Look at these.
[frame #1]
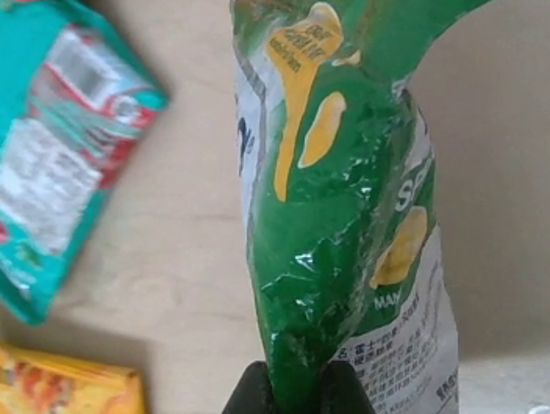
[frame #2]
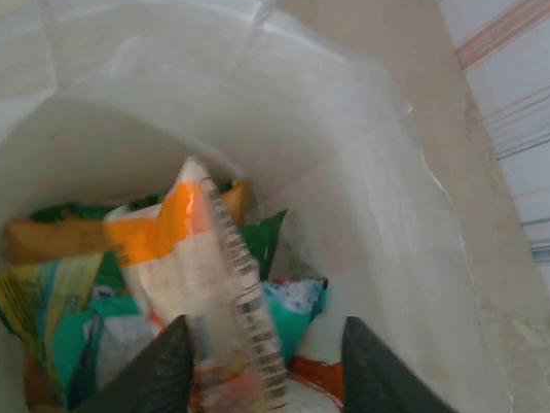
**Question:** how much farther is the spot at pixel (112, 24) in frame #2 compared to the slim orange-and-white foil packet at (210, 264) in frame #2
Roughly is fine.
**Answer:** 2 in

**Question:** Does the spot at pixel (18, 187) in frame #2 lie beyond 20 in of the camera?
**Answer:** Nope

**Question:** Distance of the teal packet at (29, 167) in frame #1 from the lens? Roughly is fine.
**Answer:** 11 in

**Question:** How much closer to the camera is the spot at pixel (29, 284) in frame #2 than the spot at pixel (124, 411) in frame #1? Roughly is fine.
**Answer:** 4 in

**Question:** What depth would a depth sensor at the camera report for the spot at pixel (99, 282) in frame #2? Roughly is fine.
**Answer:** 9 in

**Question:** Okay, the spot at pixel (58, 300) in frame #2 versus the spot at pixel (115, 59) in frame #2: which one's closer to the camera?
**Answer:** The spot at pixel (115, 59) in frame #2

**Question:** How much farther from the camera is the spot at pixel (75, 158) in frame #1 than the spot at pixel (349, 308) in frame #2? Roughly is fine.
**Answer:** 2 in

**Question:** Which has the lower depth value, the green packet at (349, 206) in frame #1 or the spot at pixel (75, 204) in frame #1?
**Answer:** The green packet at (349, 206) in frame #1

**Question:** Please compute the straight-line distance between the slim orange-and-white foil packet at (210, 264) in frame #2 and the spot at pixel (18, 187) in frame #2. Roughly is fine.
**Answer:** 7 in

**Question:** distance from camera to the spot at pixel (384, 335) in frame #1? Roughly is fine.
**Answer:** 4 in

